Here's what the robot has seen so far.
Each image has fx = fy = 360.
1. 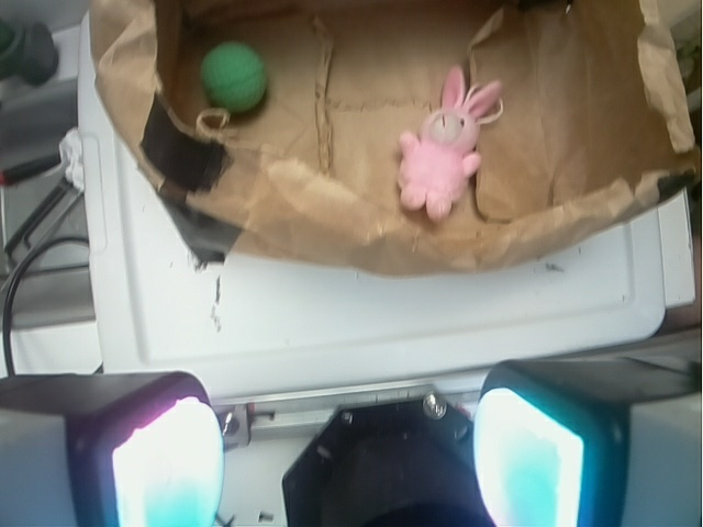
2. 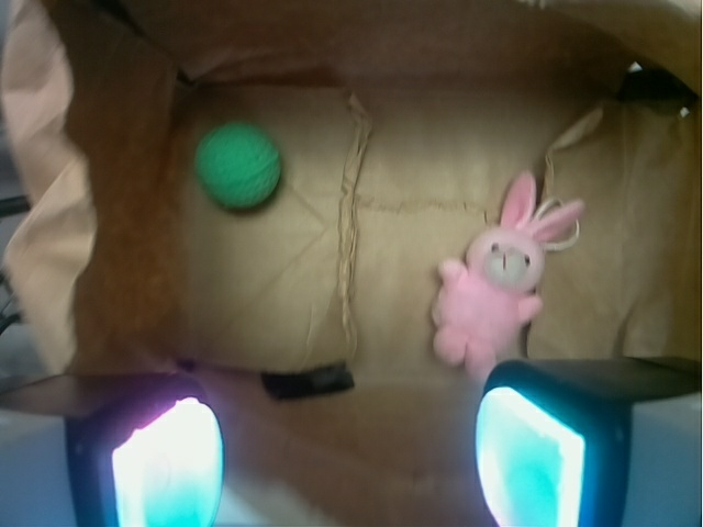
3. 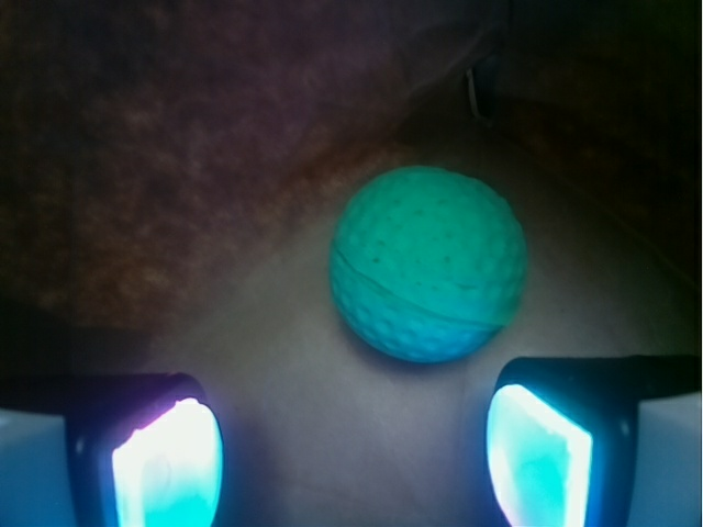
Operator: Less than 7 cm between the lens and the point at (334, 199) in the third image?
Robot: no
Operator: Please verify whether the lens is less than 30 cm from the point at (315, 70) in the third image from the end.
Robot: yes
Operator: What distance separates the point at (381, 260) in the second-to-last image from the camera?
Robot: From the lens, the point at (381, 260) in the second-to-last image is about 20.4 cm away.
